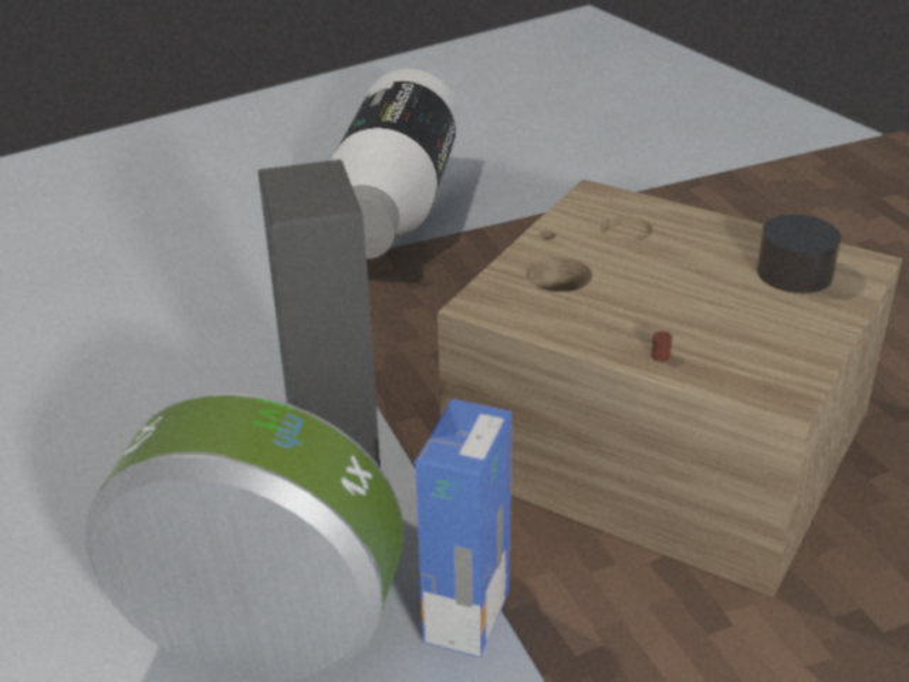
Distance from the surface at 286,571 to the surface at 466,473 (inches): 2.2 in
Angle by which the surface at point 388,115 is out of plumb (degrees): 89 deg
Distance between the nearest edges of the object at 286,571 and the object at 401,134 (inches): 7.4 in
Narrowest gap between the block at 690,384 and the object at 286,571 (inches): 2.6 in
